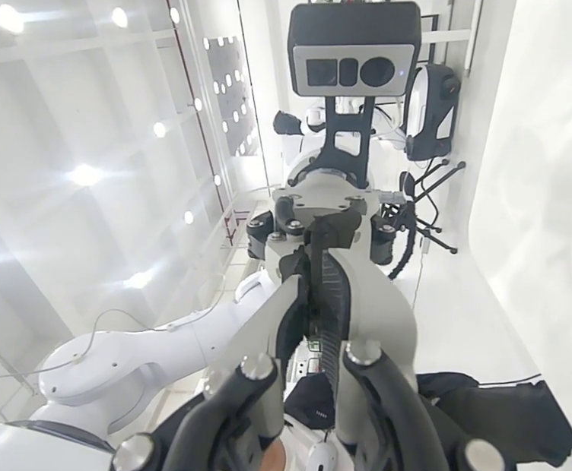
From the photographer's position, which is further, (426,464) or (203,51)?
(203,51)

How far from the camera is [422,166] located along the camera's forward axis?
3204mm

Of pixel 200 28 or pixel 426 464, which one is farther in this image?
pixel 200 28

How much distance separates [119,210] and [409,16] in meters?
5.221

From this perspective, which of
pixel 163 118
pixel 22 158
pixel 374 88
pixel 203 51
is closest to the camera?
pixel 374 88

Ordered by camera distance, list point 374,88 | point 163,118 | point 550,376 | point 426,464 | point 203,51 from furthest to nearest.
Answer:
point 203,51, point 163,118, point 550,376, point 374,88, point 426,464

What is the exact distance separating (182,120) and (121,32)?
1.364m

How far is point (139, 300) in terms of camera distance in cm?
505.4

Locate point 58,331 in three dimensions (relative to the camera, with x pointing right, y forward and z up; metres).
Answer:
(-2.754, 4.228, -1.209)

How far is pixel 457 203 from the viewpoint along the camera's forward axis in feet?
8.661

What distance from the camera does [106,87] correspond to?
4994mm

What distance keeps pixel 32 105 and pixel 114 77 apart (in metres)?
1.188

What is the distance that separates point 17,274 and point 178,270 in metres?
2.108

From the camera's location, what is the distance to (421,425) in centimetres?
6.5

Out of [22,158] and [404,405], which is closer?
[404,405]

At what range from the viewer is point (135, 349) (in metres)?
0.501

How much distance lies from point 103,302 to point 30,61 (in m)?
2.851

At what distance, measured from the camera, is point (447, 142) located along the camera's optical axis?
2724 millimetres

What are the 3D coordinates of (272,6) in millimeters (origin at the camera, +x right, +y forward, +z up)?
(-175, 5987, 3666)

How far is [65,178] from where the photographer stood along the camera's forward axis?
14.693ft

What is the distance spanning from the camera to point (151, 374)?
0.510 metres

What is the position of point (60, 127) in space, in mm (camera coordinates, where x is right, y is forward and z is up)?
(-2644, 4394, 1235)

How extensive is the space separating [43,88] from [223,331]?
4.877 meters
